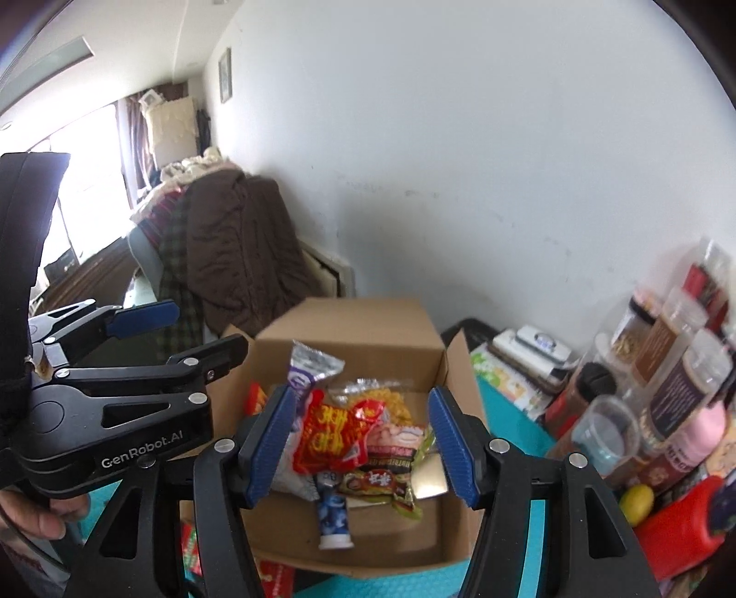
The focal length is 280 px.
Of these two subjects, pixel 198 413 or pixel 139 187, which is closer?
pixel 198 413

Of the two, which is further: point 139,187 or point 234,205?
point 139,187

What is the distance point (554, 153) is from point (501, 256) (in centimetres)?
20.2

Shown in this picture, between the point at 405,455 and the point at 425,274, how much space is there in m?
0.455

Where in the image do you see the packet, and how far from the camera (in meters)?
[334,435], 0.257 meters

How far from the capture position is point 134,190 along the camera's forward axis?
2.104m

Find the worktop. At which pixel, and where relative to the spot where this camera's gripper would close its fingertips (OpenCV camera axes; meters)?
(506,414), offset (0.195, 0.102, 0.206)

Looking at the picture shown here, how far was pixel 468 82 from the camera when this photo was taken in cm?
32.6

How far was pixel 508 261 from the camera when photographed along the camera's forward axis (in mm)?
428

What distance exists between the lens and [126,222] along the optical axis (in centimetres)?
129.3

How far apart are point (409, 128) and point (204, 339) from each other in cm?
72.4

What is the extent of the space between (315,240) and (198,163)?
1.486m

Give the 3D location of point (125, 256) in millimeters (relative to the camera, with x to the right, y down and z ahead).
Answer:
(-865, -207, 748)

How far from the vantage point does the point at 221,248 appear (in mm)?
647

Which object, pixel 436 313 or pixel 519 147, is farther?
pixel 436 313

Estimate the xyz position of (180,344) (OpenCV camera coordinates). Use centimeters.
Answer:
(-47.7, 7.9, 62.6)

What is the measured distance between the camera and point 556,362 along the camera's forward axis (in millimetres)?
352

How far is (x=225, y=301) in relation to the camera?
2.250 feet

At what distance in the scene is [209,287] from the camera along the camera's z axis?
2.108ft
